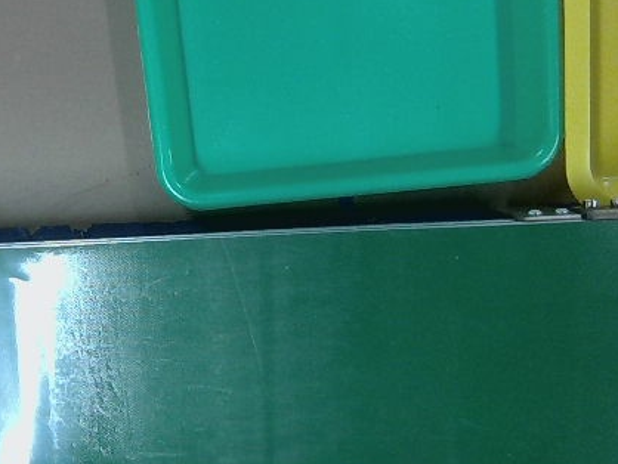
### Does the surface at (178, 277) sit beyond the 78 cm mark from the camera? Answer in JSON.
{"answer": false}

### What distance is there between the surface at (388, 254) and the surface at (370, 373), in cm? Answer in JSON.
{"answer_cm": 7.1}

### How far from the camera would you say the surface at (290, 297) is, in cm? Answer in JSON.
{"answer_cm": 39.8}

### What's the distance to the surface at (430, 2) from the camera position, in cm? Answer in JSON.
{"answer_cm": 44.4}

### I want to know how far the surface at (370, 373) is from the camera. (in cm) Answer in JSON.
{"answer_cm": 40.4}

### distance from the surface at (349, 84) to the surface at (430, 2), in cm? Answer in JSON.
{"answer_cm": 7.0}

